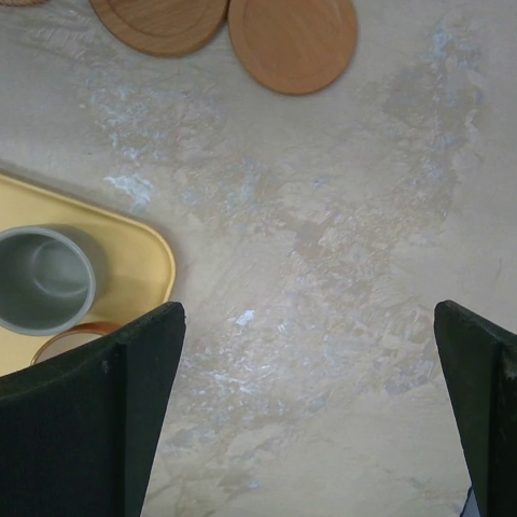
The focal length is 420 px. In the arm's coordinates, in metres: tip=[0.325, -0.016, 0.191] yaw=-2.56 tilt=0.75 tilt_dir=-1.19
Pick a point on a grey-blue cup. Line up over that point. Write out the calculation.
Grey-blue cup: pixel (36, 279)
Spot straight below the gripper: (266, 248)
Error right in the image ≈ -0.159 m
Error up in the image ≈ -0.015 m
Image right, in the arm's axes = (cos(yaw), sin(yaw)) = (cos(-2.56), sin(-2.56)) = (-0.836, -0.549)
Image up, in the arm's axes = (-sin(yaw), cos(yaw)) = (0.549, -0.836)
Move = error right × image right + error up × image up = -0.159 × (-0.836, -0.549) + (-0.015) × (0.549, -0.836) = (0.125, 0.100) m
New position = tip + move = (0.325, -0.016) + (0.125, 0.100) = (0.450, 0.084) m
Distance to move = √(0.125² + 0.100²) = 0.160 m
Lined up to begin with (within 0.02 m)? 0.160 ≥ 0.02, so no
